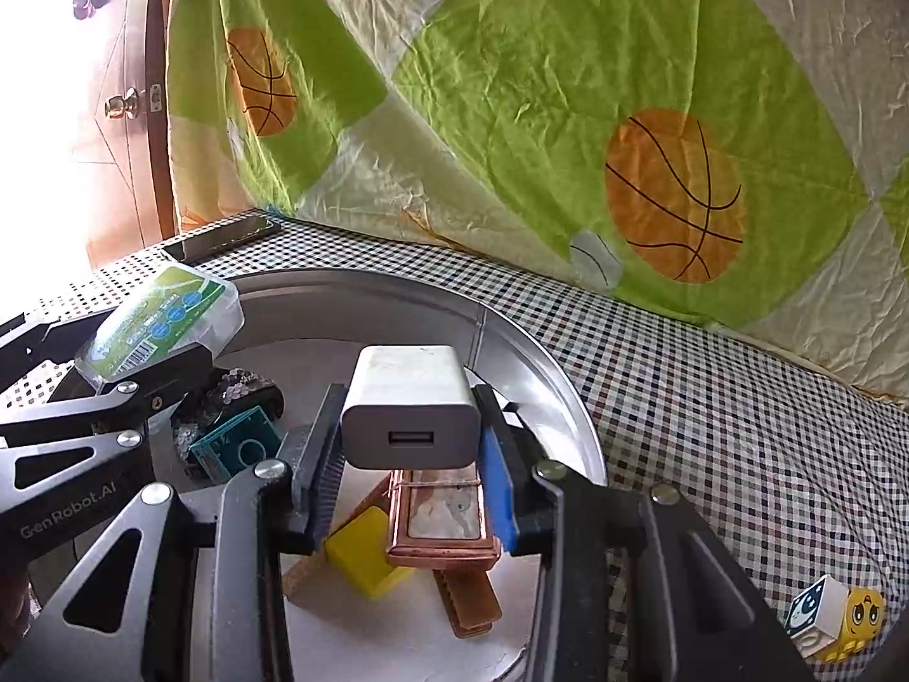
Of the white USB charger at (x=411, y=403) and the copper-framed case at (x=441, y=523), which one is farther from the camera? copper-framed case
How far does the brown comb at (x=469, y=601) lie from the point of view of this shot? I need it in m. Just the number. 0.111
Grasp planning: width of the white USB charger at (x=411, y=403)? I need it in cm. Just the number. 3.5
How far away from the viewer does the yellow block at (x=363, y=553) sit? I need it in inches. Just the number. 5.1
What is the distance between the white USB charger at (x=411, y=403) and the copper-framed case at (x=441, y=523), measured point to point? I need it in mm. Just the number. 64
